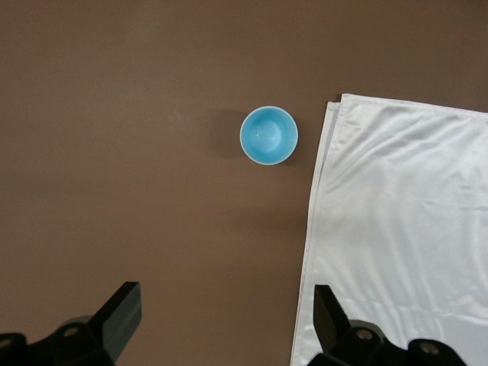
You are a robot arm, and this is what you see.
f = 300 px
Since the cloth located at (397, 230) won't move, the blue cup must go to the right in the image to meet it.
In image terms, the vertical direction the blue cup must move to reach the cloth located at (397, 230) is down.
